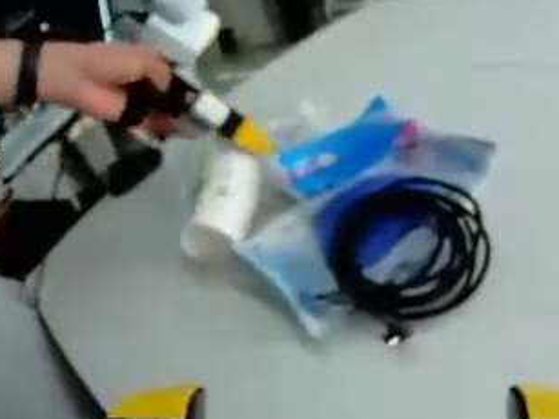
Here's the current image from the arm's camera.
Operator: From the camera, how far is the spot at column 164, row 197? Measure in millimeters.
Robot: About 472 millimeters.
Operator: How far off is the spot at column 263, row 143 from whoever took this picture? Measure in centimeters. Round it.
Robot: 38 centimeters, roughly.
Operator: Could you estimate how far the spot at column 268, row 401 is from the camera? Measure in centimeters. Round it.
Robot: Roughly 21 centimeters from the viewpoint.
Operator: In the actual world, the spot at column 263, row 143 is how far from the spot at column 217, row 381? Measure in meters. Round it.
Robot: I get 0.23 meters.
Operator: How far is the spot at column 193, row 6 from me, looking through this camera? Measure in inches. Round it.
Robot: The depth is 13 inches.
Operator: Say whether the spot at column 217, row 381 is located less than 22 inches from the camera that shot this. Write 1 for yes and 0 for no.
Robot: 1
